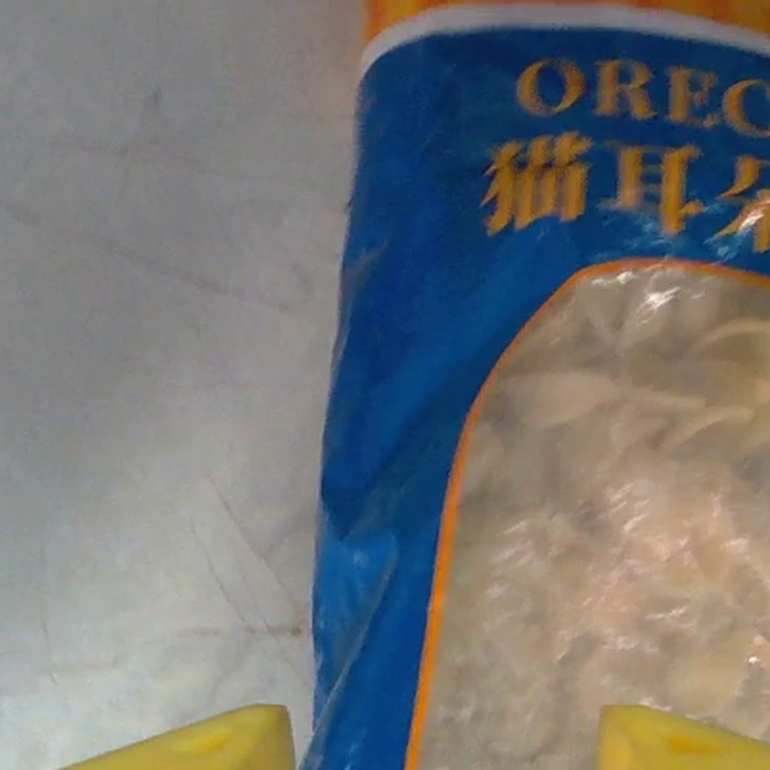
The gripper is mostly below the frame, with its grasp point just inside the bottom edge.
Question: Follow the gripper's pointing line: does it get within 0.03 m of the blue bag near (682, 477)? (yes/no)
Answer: no

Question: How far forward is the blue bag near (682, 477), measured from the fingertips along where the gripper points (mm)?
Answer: approximately 55 mm

